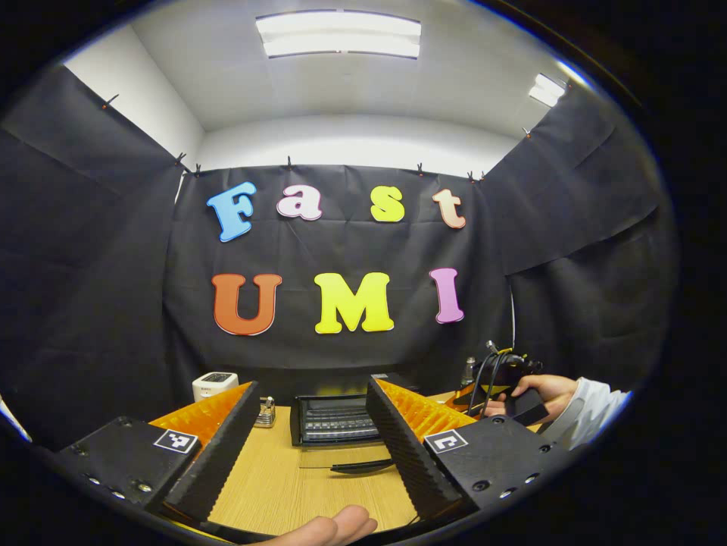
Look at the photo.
the small white appliance @ column 214, row 384 observed depth ... 0.547 meters
camera proximity the little jar @ column 268, row 412 vs the spot at column 411, row 219 ... the little jar @ column 268, row 412
spatial distance the little jar @ column 268, row 412 to the spot at column 441, row 190 ... 1.468 meters
camera depth of the oven @ column 331, row 418 ... 0.600 meters
real distance the spot at column 325, row 195 to the spot at column 178, row 312 ... 0.963 meters
the oven @ column 331, row 418 ↔ the small white appliance @ column 214, row 384 distance ... 0.373 meters
the spot at column 325, row 195 rearward offset from the spot at column 232, row 317 ... 0.304 meters
